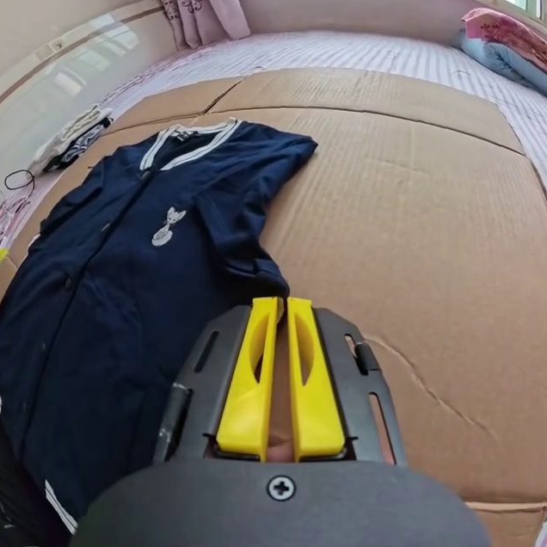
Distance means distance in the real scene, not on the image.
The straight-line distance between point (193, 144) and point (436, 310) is 61.3 cm.
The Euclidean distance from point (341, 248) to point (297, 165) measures 19.2 cm.
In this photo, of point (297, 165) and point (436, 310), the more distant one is point (297, 165).
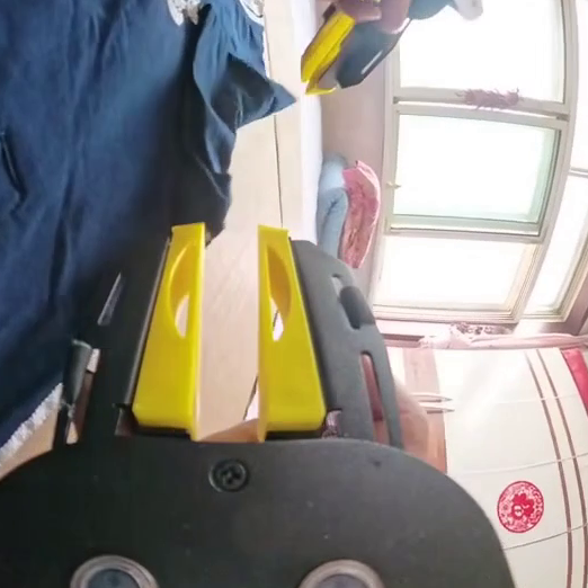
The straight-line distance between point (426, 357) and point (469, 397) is 83.6 cm.
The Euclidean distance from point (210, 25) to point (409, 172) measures 366.3 cm.
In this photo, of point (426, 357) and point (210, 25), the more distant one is point (426, 357).
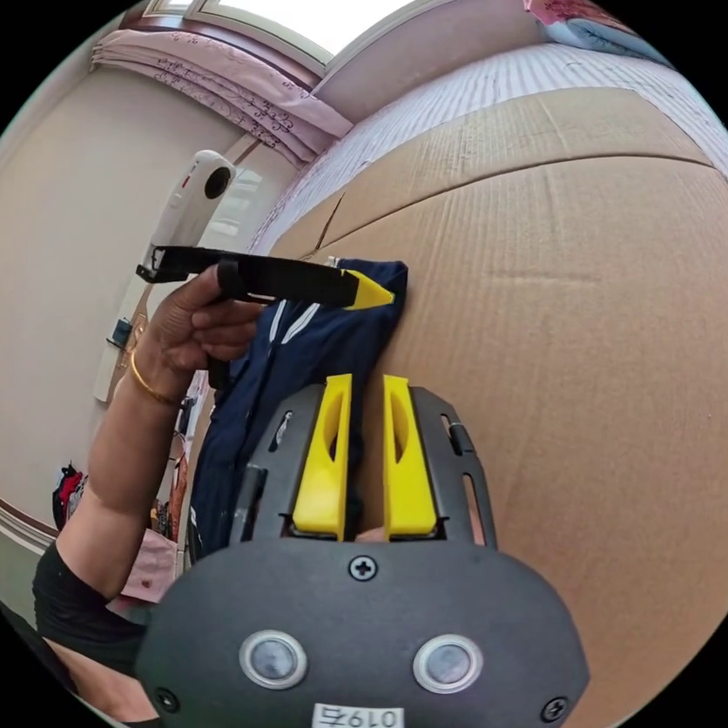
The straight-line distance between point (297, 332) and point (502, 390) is 41.8 cm.
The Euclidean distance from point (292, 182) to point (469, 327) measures 292.5 cm.
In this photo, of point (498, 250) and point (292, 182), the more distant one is point (292, 182).
